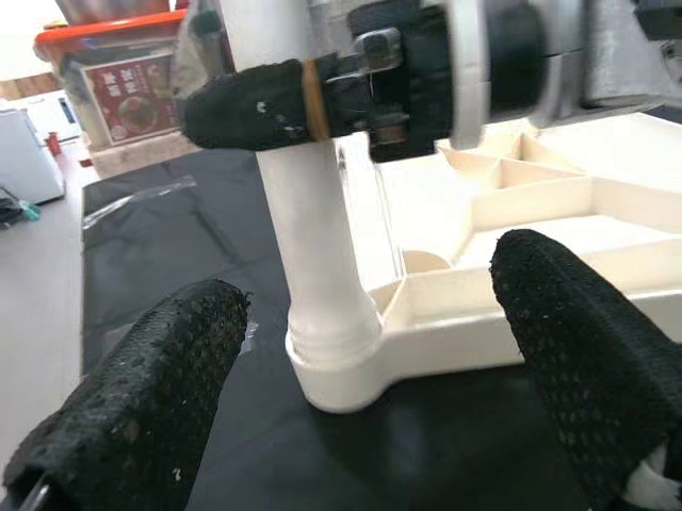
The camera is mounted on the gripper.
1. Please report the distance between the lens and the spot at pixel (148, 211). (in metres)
0.579 metres
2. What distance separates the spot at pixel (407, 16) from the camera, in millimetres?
138 millimetres
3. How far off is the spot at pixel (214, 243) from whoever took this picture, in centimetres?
46.1 centimetres
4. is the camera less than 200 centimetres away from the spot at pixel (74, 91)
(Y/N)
Y
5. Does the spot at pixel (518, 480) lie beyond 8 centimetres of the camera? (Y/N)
Y
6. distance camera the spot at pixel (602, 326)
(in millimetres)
65 millimetres
